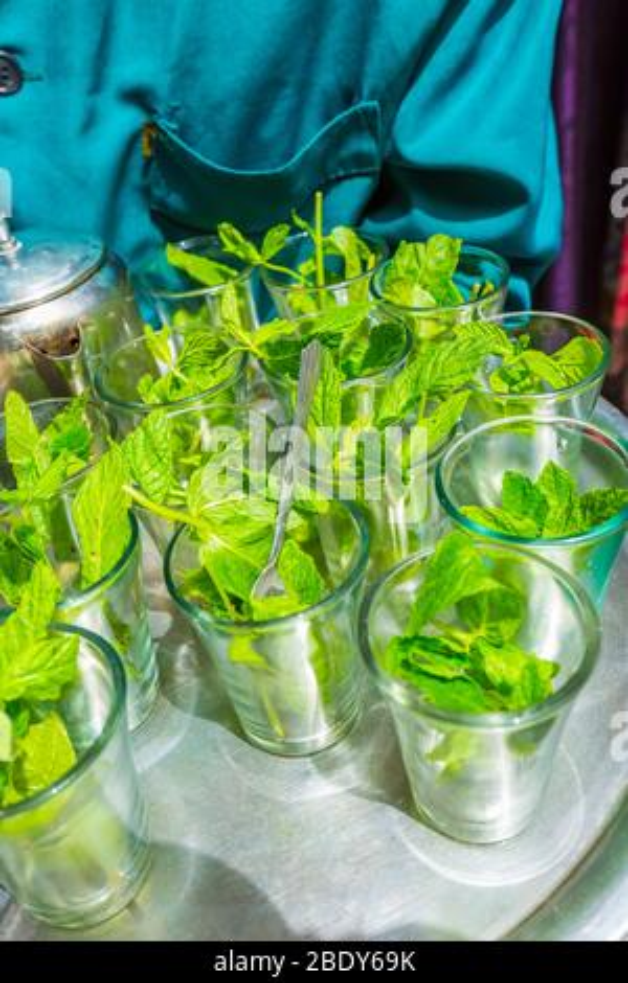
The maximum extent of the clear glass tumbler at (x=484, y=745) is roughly eighty-eight millimetres.
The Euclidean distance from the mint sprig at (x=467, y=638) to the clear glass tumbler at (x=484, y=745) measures forty millimetres.
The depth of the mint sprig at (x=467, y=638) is four hundred twenty-six millimetres.
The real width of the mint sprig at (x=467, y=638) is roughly fifty-one millimetres.
